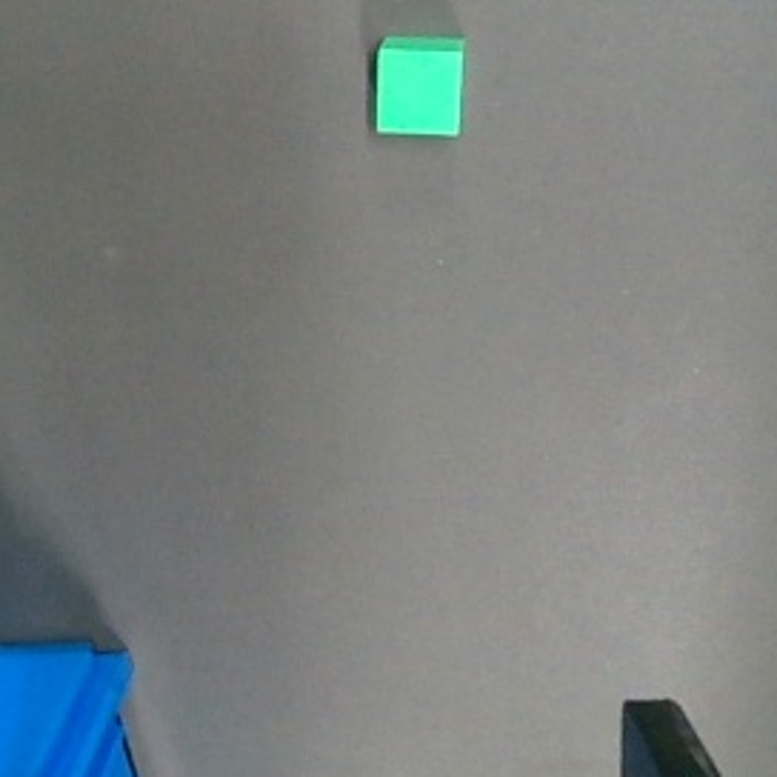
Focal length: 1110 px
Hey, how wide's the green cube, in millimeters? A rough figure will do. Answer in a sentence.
The estimated width of the green cube is 35 millimeters.

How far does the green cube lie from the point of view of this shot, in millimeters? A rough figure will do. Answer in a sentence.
The depth of the green cube is 460 millimeters.

